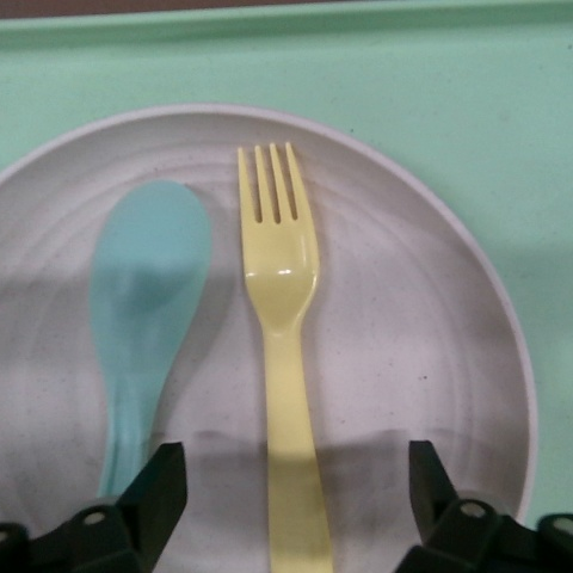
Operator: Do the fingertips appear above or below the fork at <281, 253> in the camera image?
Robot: below
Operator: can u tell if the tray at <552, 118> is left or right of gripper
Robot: right
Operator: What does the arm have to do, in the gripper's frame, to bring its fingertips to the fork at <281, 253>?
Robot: 0 inches left, 3 inches up, 0 inches back
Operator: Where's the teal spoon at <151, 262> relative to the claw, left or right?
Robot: left
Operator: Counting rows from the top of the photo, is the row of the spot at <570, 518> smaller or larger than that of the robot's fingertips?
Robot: larger
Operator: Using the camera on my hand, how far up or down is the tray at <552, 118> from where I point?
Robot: 5 inches up
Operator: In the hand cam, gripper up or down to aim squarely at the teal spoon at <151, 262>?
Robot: up
